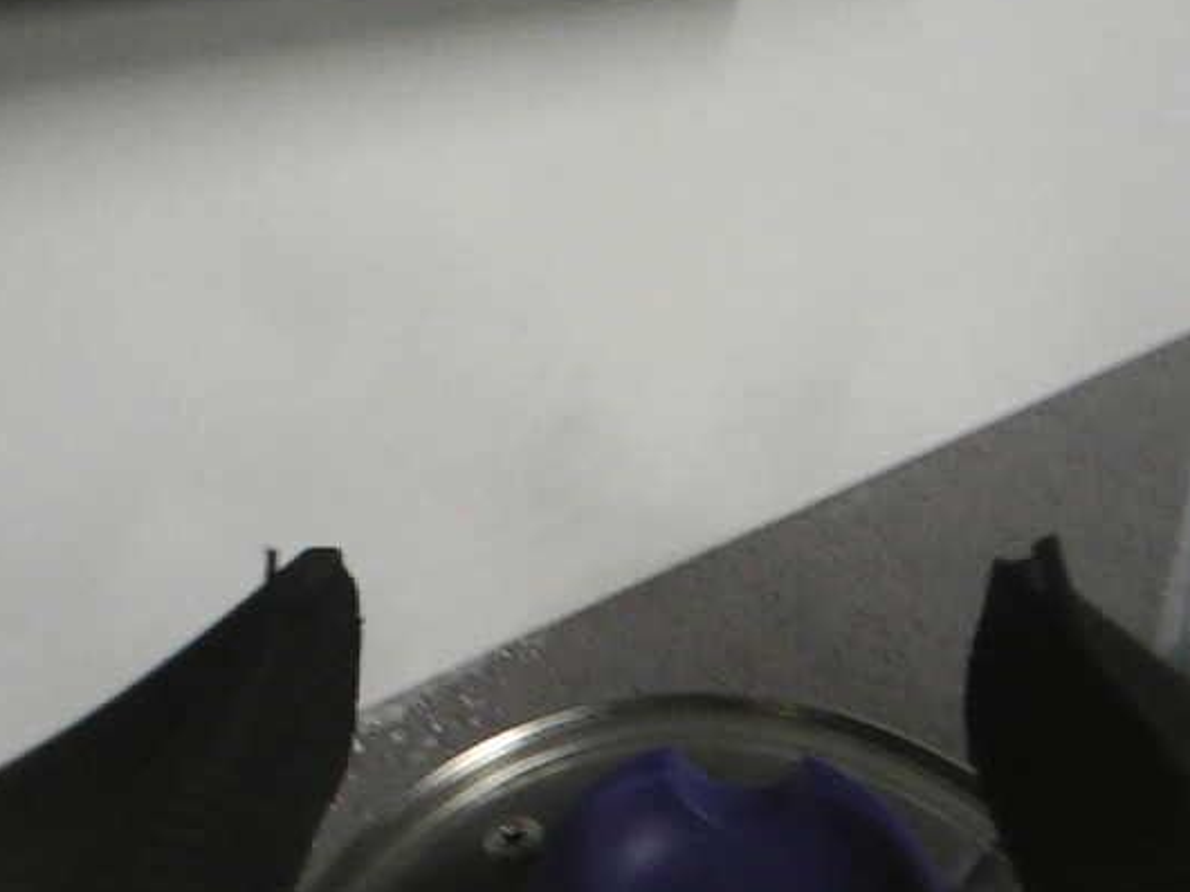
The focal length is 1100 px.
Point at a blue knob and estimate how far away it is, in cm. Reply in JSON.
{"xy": [751, 845], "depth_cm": 17.6}
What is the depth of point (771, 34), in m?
0.43
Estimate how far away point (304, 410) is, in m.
0.38
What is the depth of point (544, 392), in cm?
43.2
